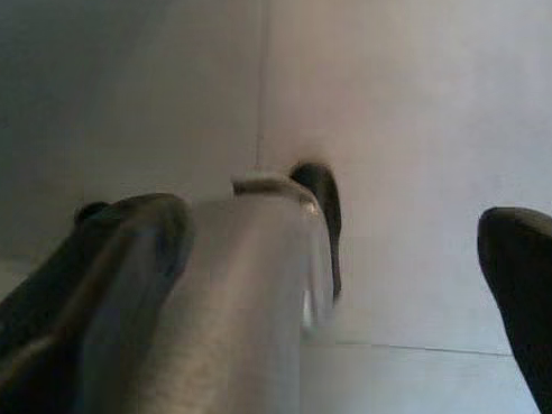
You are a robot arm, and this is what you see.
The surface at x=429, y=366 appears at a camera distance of 24 in.
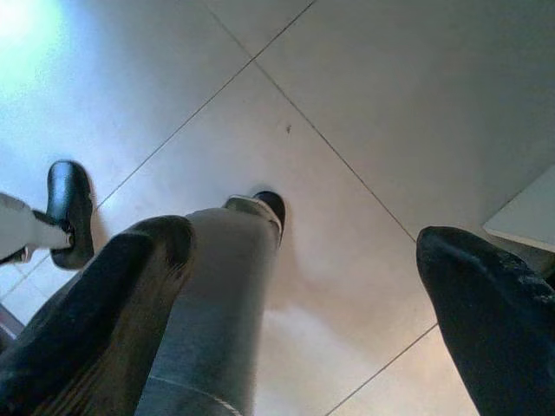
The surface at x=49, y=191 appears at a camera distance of 25 in.
